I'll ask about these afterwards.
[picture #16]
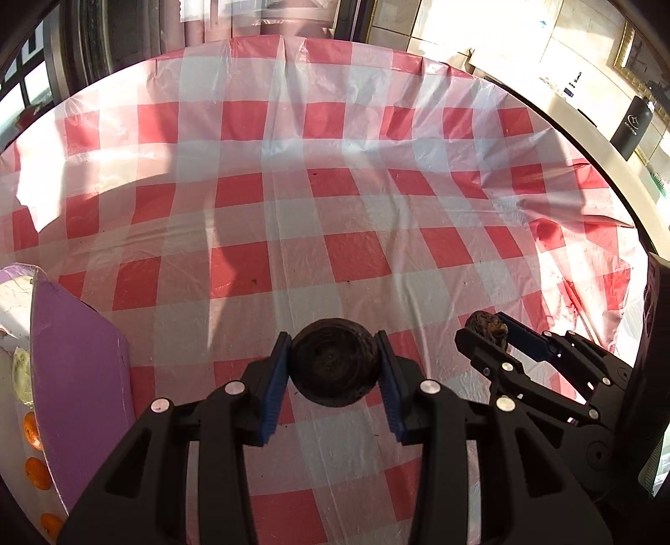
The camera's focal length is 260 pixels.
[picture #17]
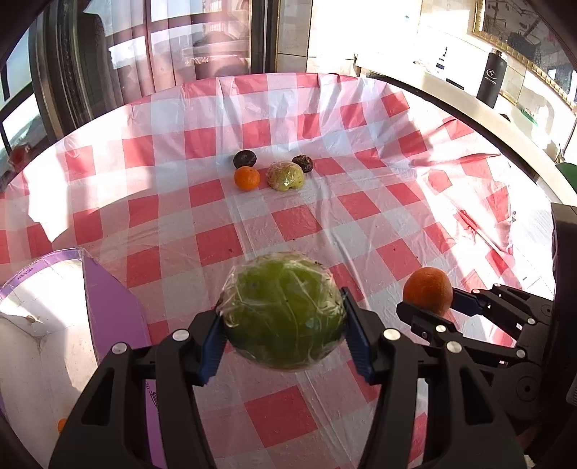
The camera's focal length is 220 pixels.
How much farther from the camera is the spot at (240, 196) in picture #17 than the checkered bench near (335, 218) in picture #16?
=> 0.068 meters
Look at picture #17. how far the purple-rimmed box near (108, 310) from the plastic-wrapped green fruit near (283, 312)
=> 0.155 meters
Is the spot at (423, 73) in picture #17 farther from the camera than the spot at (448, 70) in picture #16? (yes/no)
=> yes
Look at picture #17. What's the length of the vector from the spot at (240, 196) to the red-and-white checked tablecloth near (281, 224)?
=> 0.086 meters
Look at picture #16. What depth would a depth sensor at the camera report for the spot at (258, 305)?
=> 0.212 meters
